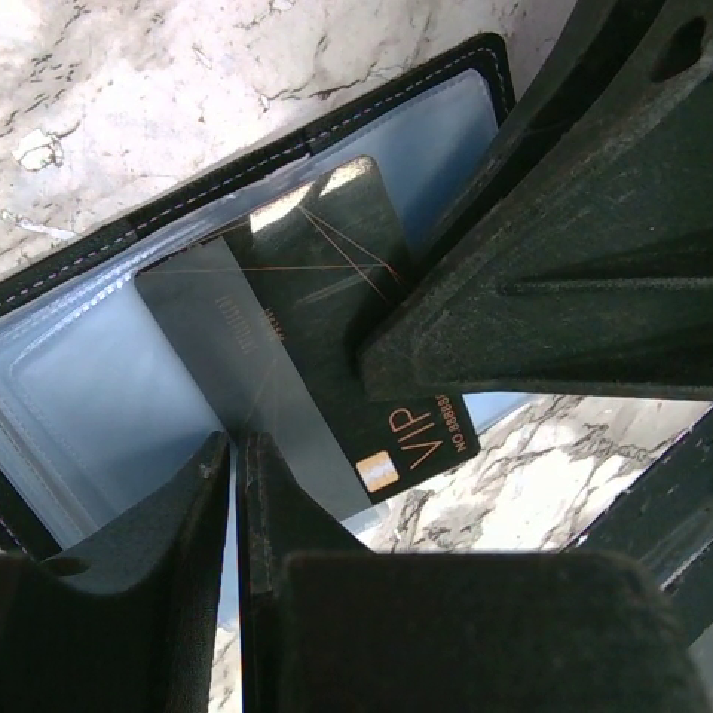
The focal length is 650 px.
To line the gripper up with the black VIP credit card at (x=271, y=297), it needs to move 0.009 m to the right.
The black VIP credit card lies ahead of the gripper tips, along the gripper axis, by 0.019 m.
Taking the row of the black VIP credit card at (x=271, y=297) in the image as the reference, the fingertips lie below it.
